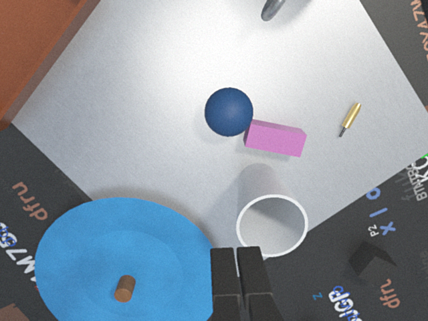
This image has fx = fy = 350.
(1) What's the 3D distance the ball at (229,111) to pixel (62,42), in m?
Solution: 0.197
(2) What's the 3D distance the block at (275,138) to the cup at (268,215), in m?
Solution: 0.095
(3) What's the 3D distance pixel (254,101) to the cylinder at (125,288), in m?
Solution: 0.308
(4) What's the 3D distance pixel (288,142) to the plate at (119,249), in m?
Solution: 0.278
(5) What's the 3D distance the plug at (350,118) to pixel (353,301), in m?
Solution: 0.297
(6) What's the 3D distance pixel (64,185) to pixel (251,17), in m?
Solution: 0.320
